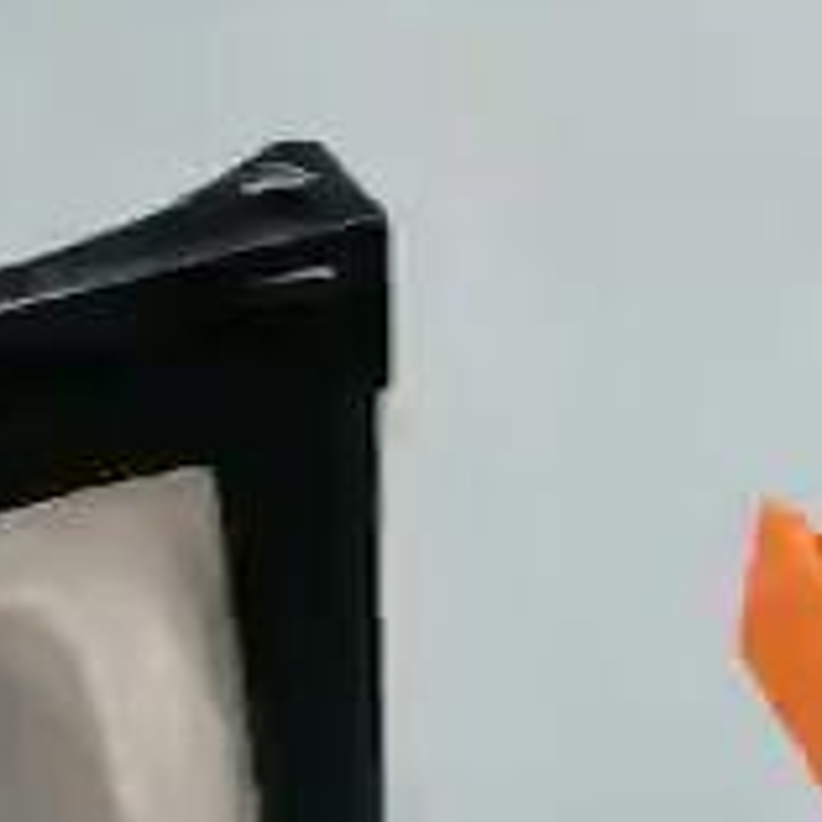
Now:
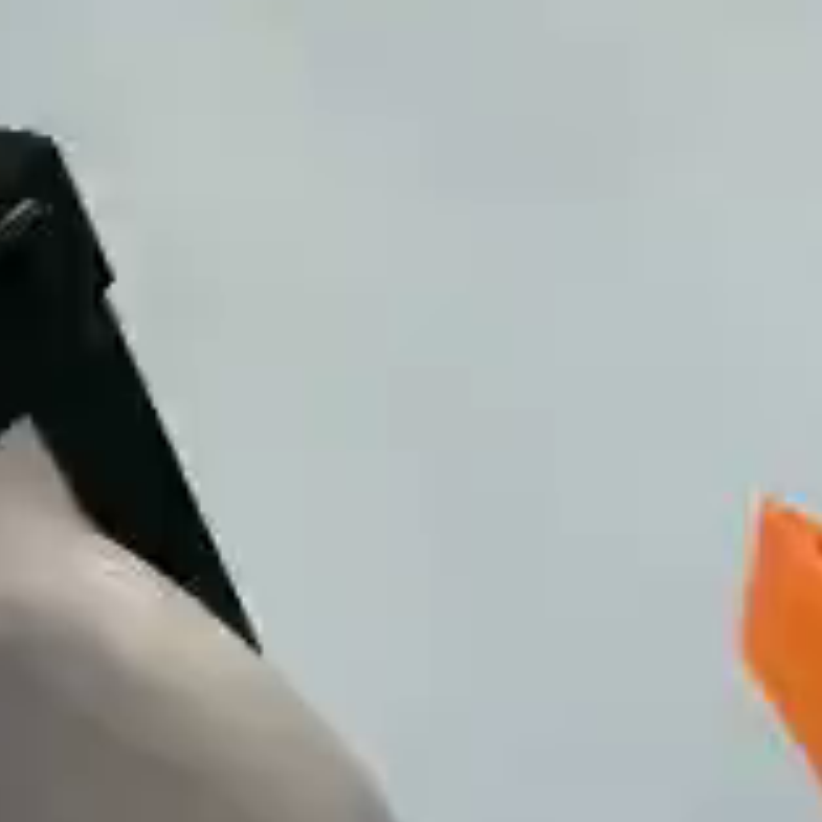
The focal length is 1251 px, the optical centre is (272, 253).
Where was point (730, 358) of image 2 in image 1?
[763, 501]
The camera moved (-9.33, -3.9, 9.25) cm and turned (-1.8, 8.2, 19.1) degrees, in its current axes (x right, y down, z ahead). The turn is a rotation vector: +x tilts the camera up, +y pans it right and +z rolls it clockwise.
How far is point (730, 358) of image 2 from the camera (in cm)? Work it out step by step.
Same point in image 1: (763, 501)
Lens distortion: small
Without the rotation = (763, 501) rotated by (1.8, -8.2, -19.1) degrees = (612, 314)
Disparity in x = 612 - 730 = -118 px
Pixels from centre = 612 - 272 = 340 px
Depth = (focal length * move right - pixels from centre * move ahead) / disparity = (1251 * (-9.33) - 340 * 9.25) / (-118) = (-11671.83 - 3145) / (-118) = -14816.83 / (-118) = 125.6 cm
